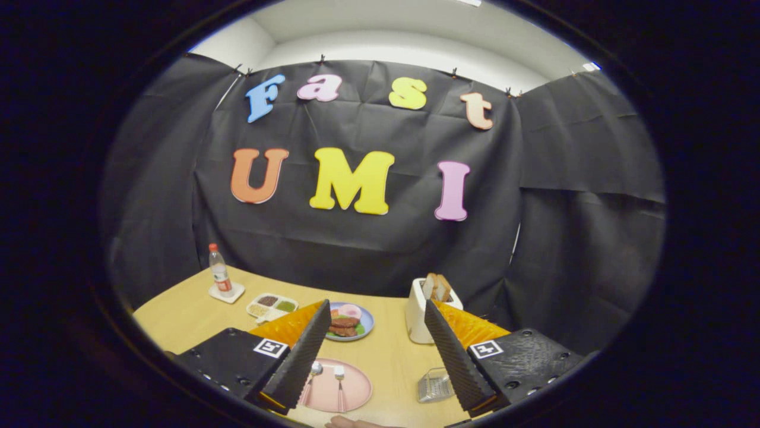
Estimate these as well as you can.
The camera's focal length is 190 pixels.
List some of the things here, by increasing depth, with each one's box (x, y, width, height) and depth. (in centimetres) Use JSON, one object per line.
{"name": "white toaster", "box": [406, 278, 57, 66], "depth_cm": 43.4}
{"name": "brown meat piece", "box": [331, 317, 28, 11], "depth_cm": 46.9}
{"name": "blue plate", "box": [326, 301, 49, 41], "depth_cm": 52.8}
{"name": "bread slice", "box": [422, 273, 14, 27], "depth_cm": 52.8}
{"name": "colorful letter sign", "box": [230, 149, 59, 55], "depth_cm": 71.5}
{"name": "colorful letter sign", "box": [297, 74, 45, 28], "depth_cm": 73.1}
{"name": "colorful letter sign", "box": [389, 77, 38, 32], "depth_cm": 77.9}
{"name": "colorful letter sign", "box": [460, 93, 33, 37], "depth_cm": 80.0}
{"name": "colorful letter sign", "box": [309, 147, 86, 68], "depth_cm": 80.1}
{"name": "colorful letter sign", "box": [435, 161, 35, 60], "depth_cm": 83.7}

